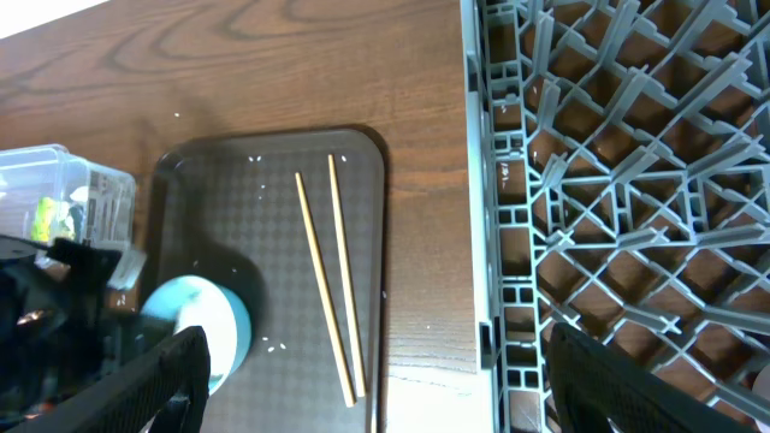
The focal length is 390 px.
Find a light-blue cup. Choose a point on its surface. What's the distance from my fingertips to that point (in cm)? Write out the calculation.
Where the fingertips would meet: pixel (380, 358), depth ~ 9.5 cm
Light-blue cup: pixel (190, 302), depth ~ 43.6 cm
Ahead = object depth - fingertip depth = 43.6 - 9.5 = 34.1 cm
Right of the fingertips ~ -21.4 cm
Down from the fingertips ~ 6.4 cm
Straight-line distance = sqrt(ahead**2 + right**2 + down**2) = sqrt(34.1**2 + (-21.4)**2 + 6.4**2) = 40.8 cm
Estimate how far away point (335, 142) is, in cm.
41.2
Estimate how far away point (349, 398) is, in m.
0.37
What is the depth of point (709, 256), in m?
0.29
